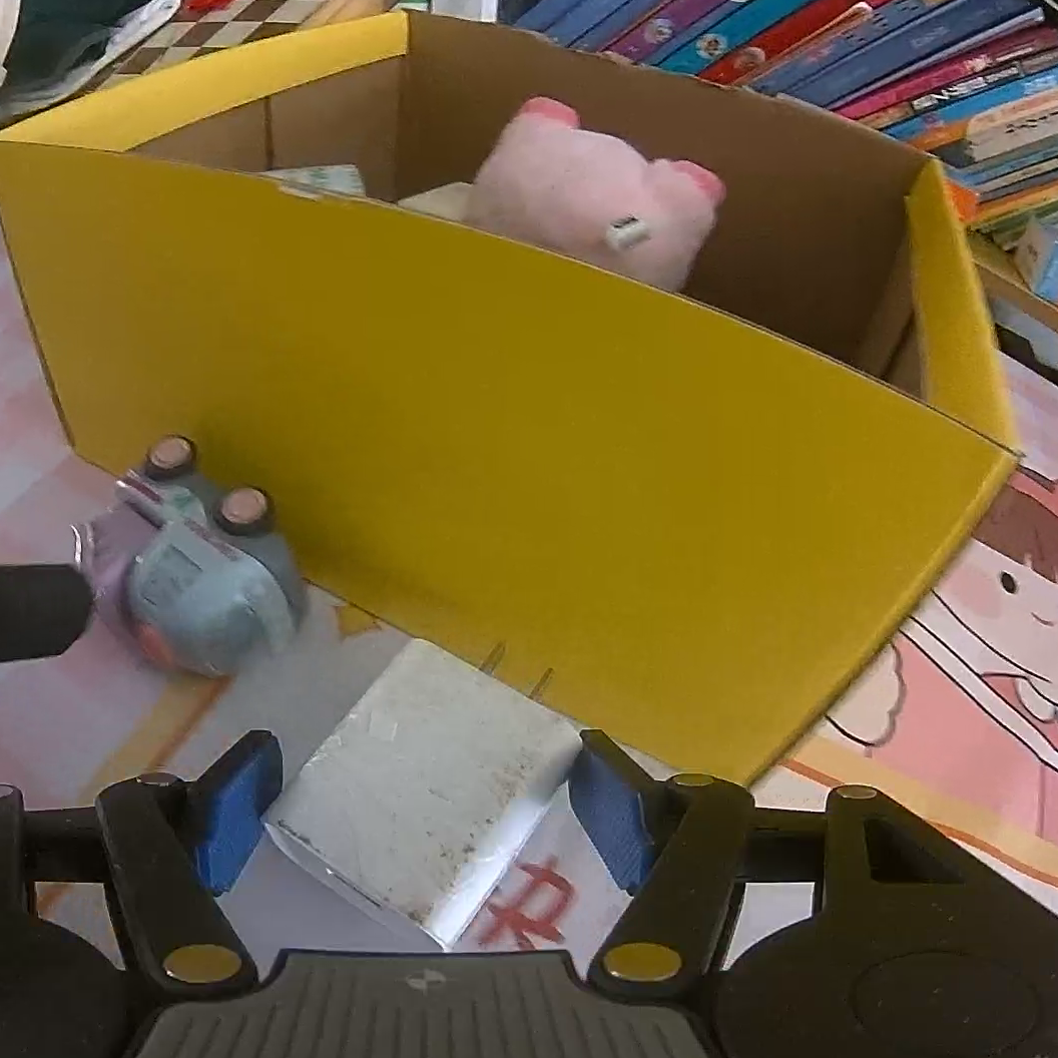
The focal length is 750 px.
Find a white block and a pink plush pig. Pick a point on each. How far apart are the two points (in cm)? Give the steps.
White block: pixel (432, 784), depth ≈ 12.5 cm
Pink plush pig: pixel (576, 192), depth ≈ 20.9 cm
Difference across the image ≈ 16.1 cm
Depth difference = 20.9 − 12.5 = 8.4 cm
Total distance = √(difference across the image² + depth difference²) = √(16.1² + 8.4²) = 18.2 cm
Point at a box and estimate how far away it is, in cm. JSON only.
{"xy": [615, 491], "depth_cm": 12.7}
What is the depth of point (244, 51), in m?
0.210
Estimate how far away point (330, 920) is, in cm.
15.3
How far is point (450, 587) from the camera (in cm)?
17.2
